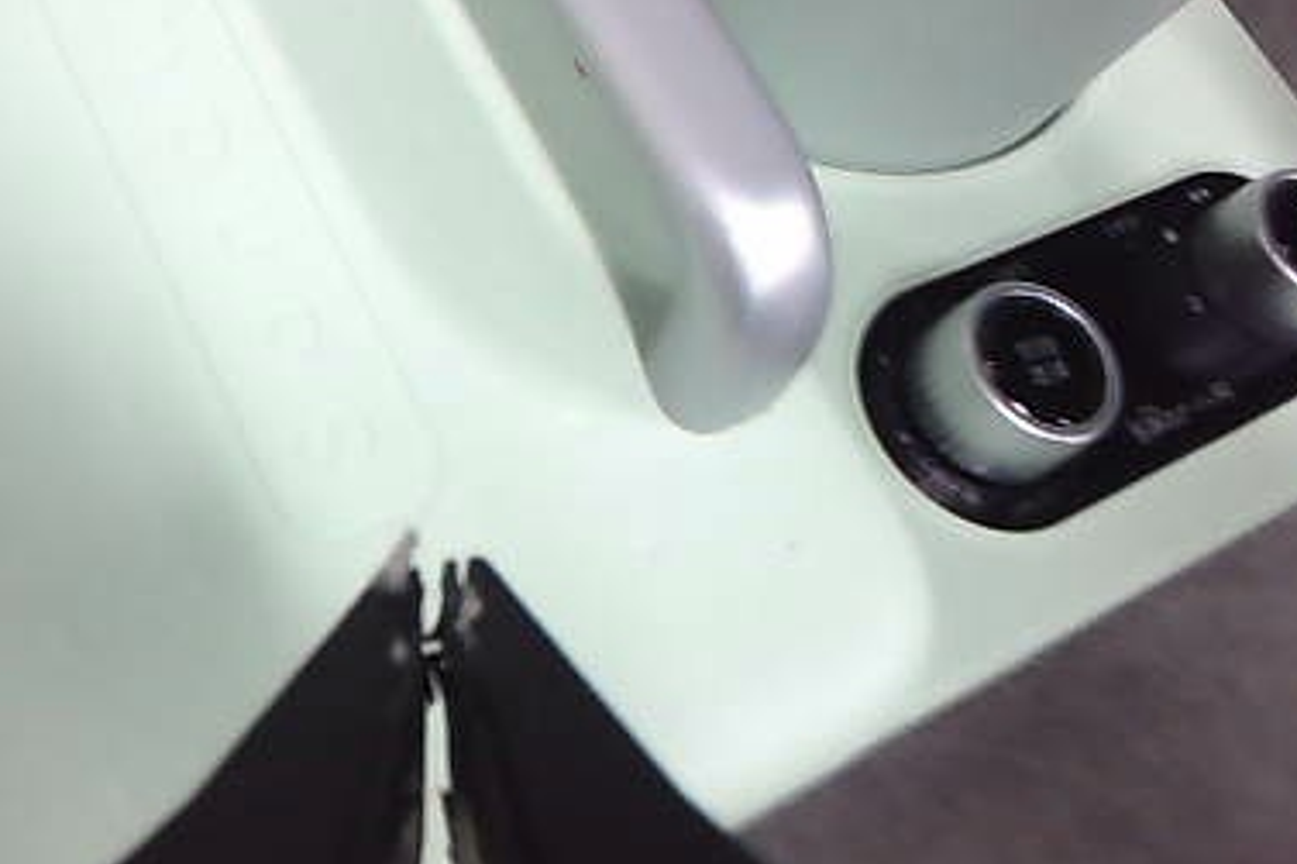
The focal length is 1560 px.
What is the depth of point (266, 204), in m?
0.24
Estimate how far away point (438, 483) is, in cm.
22.9
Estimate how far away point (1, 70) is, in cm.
24.2
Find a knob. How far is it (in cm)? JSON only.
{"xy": [1016, 373], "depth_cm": 28.4}
